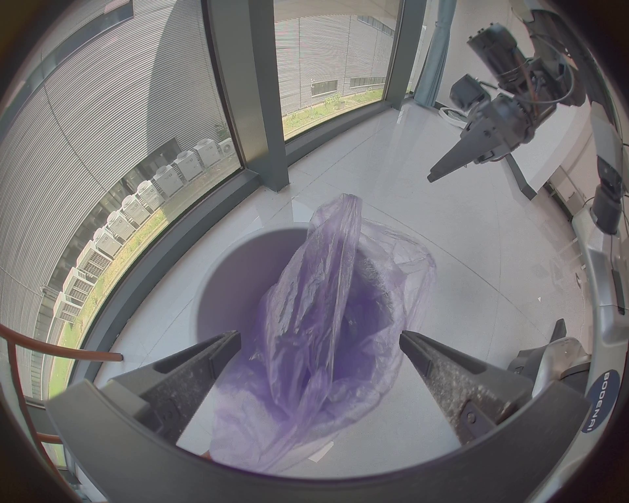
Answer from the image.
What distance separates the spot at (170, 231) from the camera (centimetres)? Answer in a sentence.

From the viewpoint of this photo, the spot at (170, 231) is 41.5 cm away.

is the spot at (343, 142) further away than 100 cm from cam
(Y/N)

N

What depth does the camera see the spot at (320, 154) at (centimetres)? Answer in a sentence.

The range from the camera to the spot at (320, 154) is 67.2 cm.

